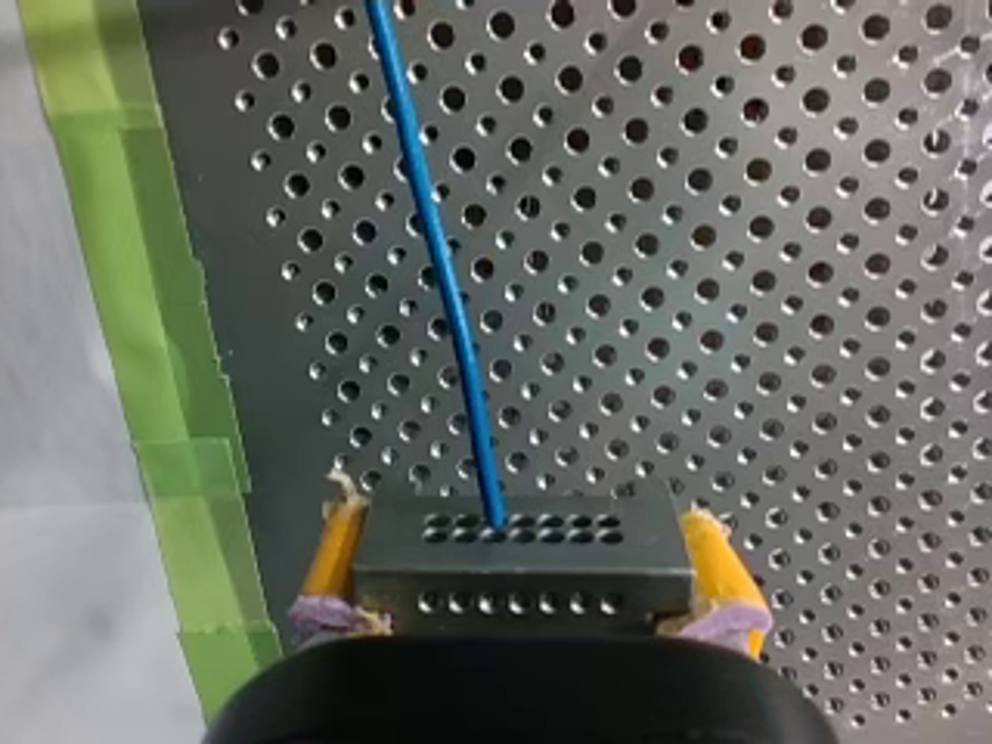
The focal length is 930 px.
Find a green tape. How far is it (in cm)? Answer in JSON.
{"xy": [82, 32], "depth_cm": 30.0}
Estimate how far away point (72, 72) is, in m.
0.305
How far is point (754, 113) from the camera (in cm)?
30.9
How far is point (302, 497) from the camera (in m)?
0.366
